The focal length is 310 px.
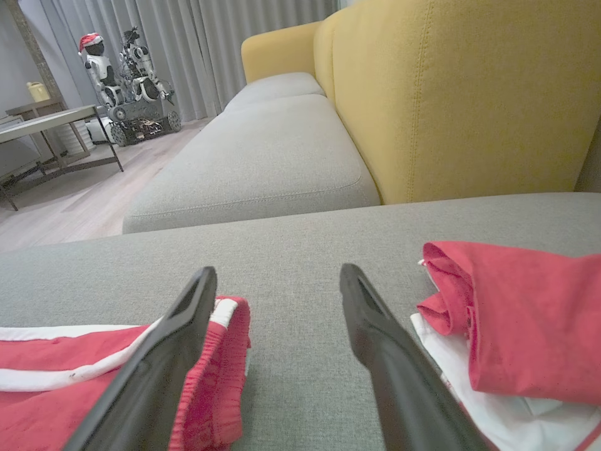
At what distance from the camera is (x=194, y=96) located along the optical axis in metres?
3.552

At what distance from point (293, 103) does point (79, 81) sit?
11.269 feet

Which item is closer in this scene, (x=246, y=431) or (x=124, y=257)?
(x=246, y=431)

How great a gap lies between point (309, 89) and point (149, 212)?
136.1 cm

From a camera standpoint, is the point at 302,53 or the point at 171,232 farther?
the point at 302,53

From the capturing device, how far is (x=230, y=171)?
0.688 metres

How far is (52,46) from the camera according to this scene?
3025 millimetres

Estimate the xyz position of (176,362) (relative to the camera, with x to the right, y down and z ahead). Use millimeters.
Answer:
(-30, 33, 70)

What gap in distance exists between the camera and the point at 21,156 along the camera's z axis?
2.238m

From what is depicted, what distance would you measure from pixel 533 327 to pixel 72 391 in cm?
29.3

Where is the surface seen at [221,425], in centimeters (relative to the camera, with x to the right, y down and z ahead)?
(-4.4, 11.2, 16.0)

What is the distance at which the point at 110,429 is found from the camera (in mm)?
50

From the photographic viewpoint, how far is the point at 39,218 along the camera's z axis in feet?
5.440

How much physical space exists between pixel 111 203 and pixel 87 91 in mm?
2658

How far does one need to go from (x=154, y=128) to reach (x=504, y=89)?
10.745 ft

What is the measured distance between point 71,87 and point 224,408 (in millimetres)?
4324

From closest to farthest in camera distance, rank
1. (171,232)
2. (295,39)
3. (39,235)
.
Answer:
(171,232) < (39,235) < (295,39)

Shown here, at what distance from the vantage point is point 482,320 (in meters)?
0.183

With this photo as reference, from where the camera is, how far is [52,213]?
1679 millimetres

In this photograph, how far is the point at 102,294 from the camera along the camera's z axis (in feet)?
1.056

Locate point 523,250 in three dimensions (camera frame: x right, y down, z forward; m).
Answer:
(0.175, 0.020, 0.253)

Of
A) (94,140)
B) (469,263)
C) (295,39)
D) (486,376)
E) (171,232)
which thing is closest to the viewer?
(486,376)

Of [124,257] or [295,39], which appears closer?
[124,257]
